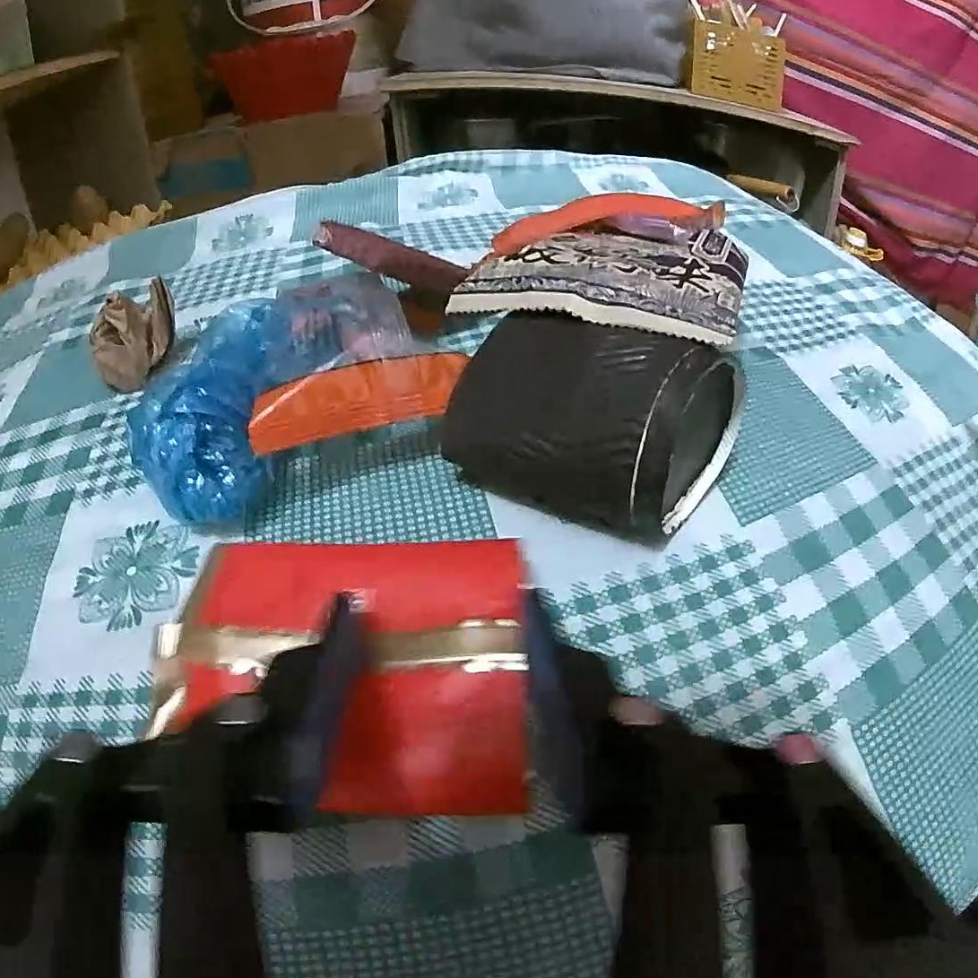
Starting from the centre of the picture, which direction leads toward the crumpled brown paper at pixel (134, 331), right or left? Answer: left
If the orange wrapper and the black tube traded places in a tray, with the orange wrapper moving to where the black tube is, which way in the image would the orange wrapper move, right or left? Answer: right
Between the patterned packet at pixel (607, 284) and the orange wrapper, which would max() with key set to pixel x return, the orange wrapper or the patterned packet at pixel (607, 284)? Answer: the patterned packet
